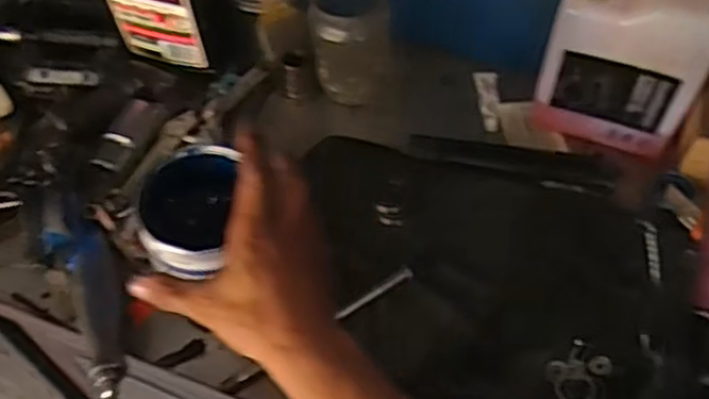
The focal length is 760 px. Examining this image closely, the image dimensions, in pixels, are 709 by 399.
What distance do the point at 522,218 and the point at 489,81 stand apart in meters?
0.155

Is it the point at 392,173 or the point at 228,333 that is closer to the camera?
the point at 228,333

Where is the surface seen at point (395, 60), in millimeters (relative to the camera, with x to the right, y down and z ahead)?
(40, -135, 742)

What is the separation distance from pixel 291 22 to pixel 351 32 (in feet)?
0.289

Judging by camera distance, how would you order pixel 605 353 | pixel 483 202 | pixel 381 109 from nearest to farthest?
pixel 605 353 → pixel 483 202 → pixel 381 109

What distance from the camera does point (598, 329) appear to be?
2.001ft

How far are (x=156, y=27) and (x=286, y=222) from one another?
11.92 inches

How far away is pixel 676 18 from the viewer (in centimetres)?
57.3

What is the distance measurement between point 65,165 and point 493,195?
39.3 centimetres

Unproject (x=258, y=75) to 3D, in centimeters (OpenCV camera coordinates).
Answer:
(-9.6, -12.4, 76.0)

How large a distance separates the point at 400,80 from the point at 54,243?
354 millimetres

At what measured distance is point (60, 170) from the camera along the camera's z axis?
2.262 feet

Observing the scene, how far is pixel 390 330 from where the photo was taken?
1.984 feet

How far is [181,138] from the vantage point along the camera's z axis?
0.710 meters

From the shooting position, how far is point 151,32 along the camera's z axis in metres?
0.732

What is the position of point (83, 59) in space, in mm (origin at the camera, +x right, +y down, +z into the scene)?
(-271, -140, 756)

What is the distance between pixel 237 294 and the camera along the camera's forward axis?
0.497 meters

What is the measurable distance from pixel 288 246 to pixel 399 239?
172mm

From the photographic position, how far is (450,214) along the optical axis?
678mm

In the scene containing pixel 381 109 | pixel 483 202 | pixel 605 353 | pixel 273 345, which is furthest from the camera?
pixel 381 109

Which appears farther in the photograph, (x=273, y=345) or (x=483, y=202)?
(x=483, y=202)

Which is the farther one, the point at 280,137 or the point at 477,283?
the point at 280,137

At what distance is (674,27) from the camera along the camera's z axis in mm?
571
